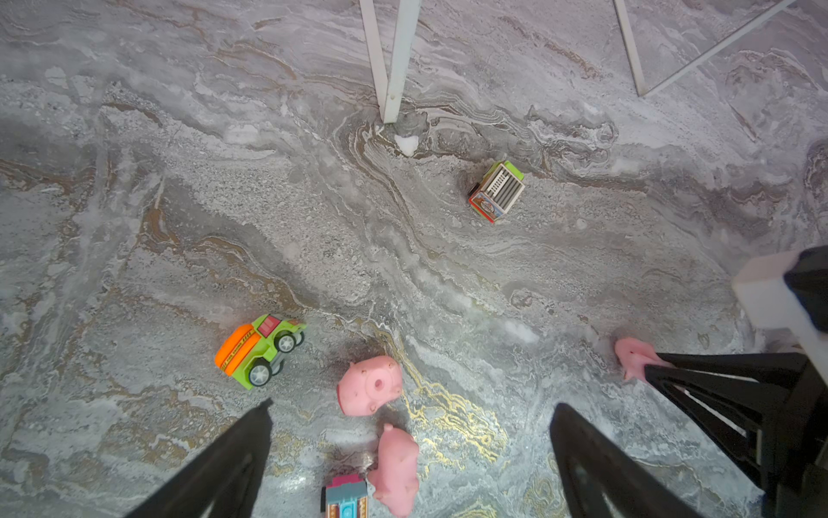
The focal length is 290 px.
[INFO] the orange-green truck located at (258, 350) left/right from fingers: left 4 inches
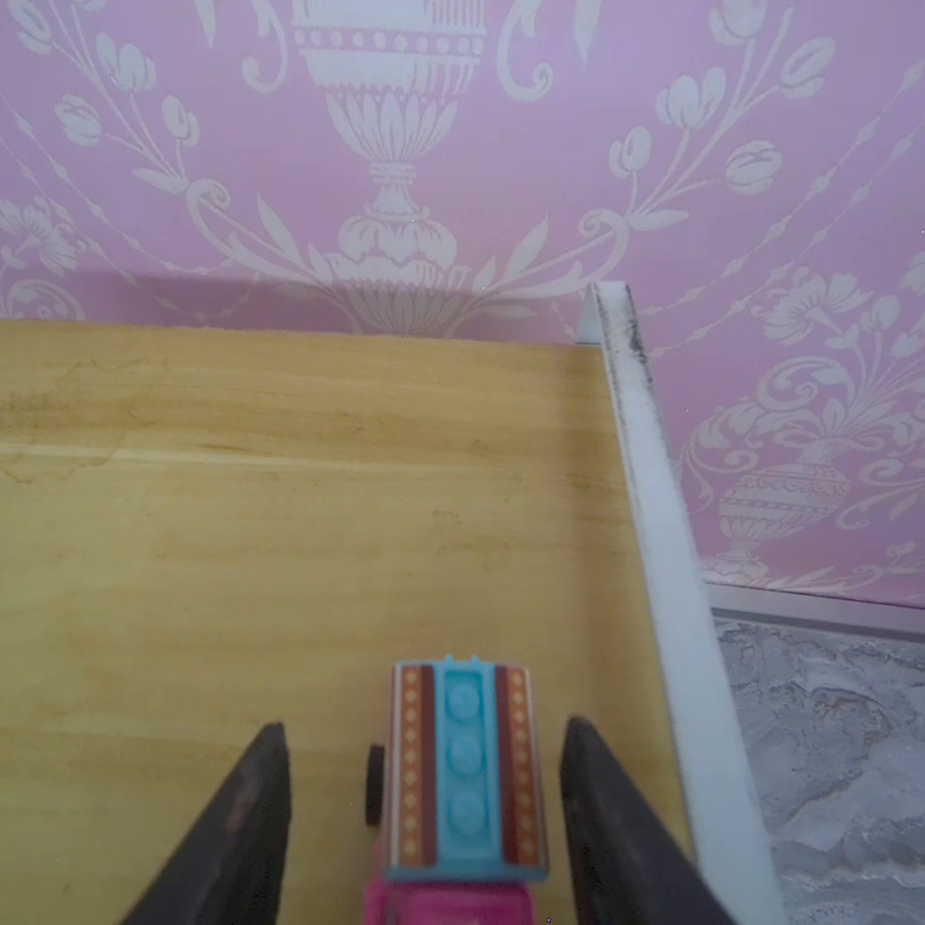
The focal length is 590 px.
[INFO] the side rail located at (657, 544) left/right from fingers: right 2 inches
